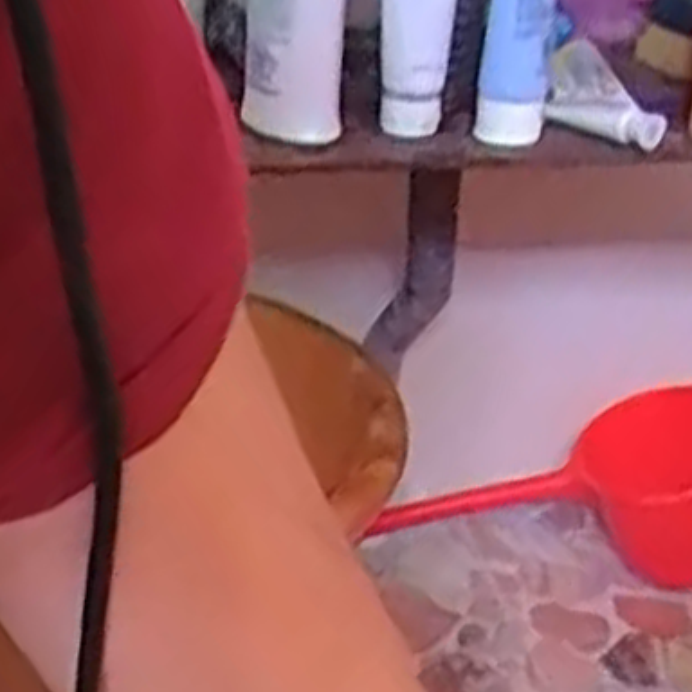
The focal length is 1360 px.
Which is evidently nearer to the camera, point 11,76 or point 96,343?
point 11,76

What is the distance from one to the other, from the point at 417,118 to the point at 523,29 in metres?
0.075

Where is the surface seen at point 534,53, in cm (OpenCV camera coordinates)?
(10.3, -16.1, 77.4)

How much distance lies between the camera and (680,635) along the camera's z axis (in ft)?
3.657

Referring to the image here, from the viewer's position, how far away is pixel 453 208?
937 millimetres

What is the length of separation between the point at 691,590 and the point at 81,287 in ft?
3.223

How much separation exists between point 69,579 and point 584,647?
0.891 meters

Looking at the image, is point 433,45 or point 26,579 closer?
point 26,579

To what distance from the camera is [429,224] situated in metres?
0.957

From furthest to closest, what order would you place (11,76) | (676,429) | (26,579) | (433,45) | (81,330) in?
(676,429) > (433,45) > (26,579) > (81,330) > (11,76)

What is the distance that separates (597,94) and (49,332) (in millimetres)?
645

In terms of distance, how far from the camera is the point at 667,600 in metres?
1.135

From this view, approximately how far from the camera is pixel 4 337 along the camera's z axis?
0.748 feet

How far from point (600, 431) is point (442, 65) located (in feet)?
1.487

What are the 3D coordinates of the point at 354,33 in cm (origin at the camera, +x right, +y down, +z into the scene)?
(0.4, -17.6, 78.4)

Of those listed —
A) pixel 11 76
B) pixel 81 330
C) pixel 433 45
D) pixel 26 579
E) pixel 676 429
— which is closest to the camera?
pixel 11 76

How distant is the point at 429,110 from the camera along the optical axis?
0.777m

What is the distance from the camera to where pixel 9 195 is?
211 mm

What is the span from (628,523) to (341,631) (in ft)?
3.011

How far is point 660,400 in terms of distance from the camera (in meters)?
1.117

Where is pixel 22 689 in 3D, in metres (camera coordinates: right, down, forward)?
(-0.198, 0.210, 0.812)

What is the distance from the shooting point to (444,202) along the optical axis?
0.935 metres

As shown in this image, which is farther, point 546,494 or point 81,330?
point 546,494
